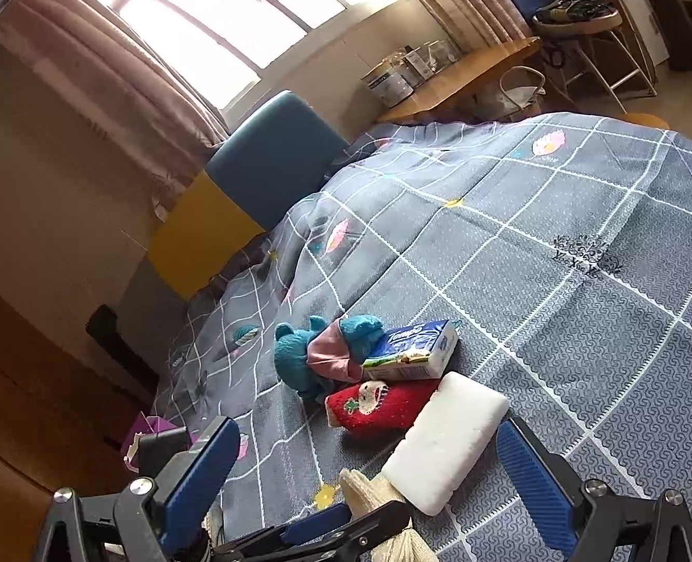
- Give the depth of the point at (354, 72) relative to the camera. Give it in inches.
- 43.9 inches.
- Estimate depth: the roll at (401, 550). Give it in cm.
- 14.0 centimetres.
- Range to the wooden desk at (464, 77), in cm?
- 76.4 centimetres.
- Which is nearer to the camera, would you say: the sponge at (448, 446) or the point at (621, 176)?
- The sponge at (448, 446).
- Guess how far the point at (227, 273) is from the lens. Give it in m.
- 0.973 metres.
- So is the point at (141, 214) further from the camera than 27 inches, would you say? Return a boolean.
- True
